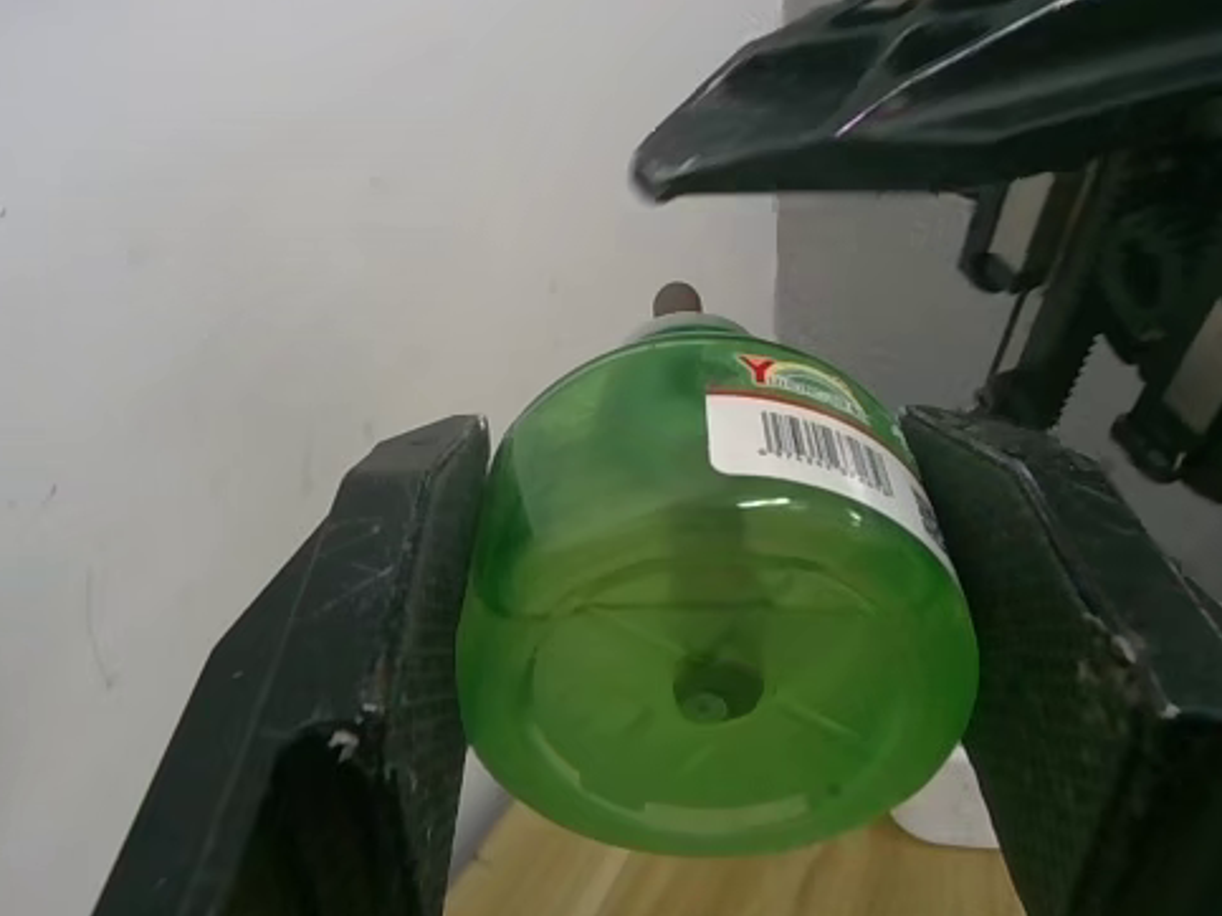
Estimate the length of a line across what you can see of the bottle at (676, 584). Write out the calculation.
Actual size ~ 3.9 cm
Edge pixels: (469, 584), (960, 584)
Apparent size = 960 - 469 = 491 px
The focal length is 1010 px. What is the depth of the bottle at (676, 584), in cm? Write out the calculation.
Depth = focal length * actual size / apparent size = 1010 * 3.9 / 491 = 8.0 cm
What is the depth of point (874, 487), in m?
0.076
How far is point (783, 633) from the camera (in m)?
0.076
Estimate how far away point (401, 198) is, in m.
0.300
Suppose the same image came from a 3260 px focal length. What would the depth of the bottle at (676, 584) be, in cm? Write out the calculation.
Depth = focal length * actual size / apparent size = 3260 * 3.9 / 491 = 25.9 cm
